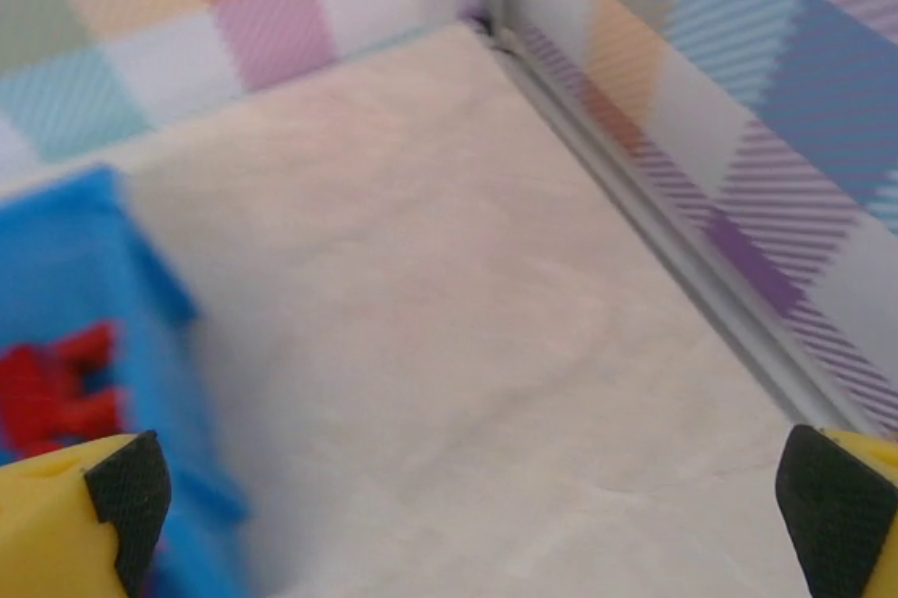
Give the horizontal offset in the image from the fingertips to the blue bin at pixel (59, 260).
left 23.7 centimetres
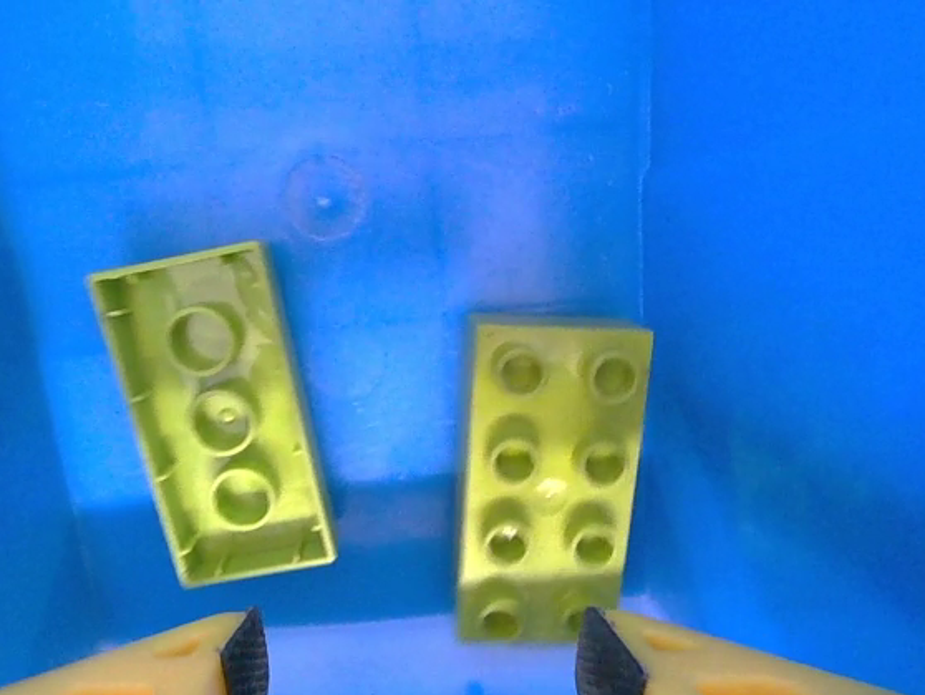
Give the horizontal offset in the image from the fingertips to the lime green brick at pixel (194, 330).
left 4.1 centimetres
